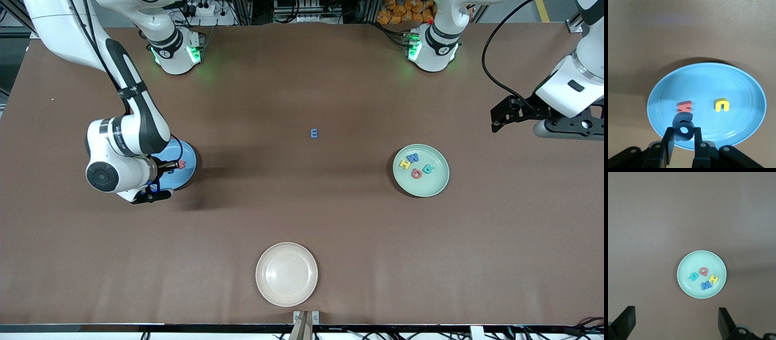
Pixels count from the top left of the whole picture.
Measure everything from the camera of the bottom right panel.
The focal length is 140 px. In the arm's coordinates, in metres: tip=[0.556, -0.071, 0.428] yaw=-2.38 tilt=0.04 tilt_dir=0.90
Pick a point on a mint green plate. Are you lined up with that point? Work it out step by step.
Mint green plate: at (685, 281)
Spot straight below the gripper: (688, 266)
Gap right in the image ≈ -0.014 m
Gap up in the image ≈ -0.064 m
Image right, in the arm's axes = (cos(yaw), sin(yaw)) = (cos(-2.38), sin(-2.38)) = (-0.724, -0.690)
Image up, in the arm's axes = (-sin(yaw), cos(yaw)) = (0.690, -0.724)
Move = gap right × image right + gap up × image up = -0.014 × (-0.724, -0.690) + (-0.064) × (0.690, -0.724) = (-0.034, 0.056) m
Goal = tip + move = (0.556, -0.071) + (-0.034, 0.056) = (0.522, -0.015) m
Length of the move = √((-0.034)² + 0.056²) = 0.066 m
Lined up (within 0.02 m)? 0.066 ≥ 0.02, so no
